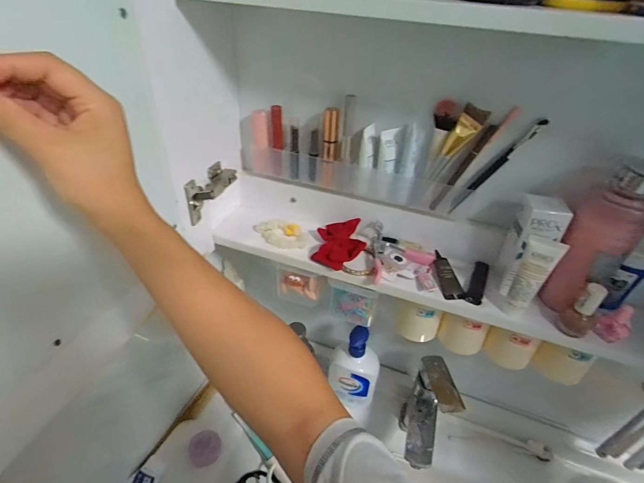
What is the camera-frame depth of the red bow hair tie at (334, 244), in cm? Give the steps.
Edges: (310, 259), (360, 219)
True span parallel to the image plane ~ 8.9 cm
Apparent span = sqrt((360 - 310)**2 + (259 - 219)**2) = 64 px
Focal length ~ 360 px
Distance = focal length * true span / apparent span = 360 * 8.9 / 64 = 50.1 cm
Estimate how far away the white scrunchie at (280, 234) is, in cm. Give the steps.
Edges: (253, 229), (307, 239)
True span parallel to the image plane ~ 8.1 cm
Apparent span = sqrt((307 - 253)**2 + (239 - 229)**2) = 55 px
Distance = focal length * true span / apparent span = 360 * 8.1 / 55 = 53.0 cm
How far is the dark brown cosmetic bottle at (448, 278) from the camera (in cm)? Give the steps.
Edges: (435, 249), (461, 299)
True span parallel to the image plane ~ 7.4 cm
Apparent span = sqrt((461 - 435)**2 + (299 - 249)**2) = 56 px
Distance = focal length * true span / apparent span = 360 * 7.4 / 56 = 47.6 cm
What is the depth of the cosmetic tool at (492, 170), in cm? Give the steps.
Edges: (451, 204), (546, 118)
True span parallel to the image plane ~ 15.4 cm
Apparent span = sqrt((546 - 451)**2 + (204 - 118)**2) = 128 px
Distance = focal length * true span / apparent span = 360 * 15.4 / 128 = 43.3 cm
